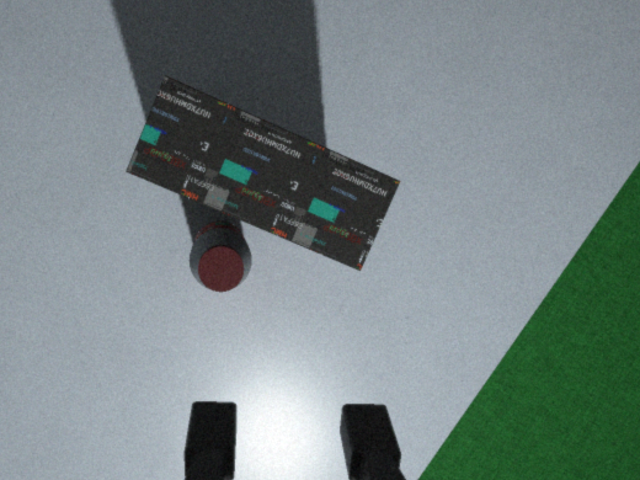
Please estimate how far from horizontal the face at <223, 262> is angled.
About 0 degrees

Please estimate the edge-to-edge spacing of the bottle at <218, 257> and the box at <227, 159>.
About 15 millimeters

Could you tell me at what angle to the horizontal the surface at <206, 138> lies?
About 0 degrees

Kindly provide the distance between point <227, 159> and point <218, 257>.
About 88 millimeters

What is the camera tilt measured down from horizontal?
About 78 degrees

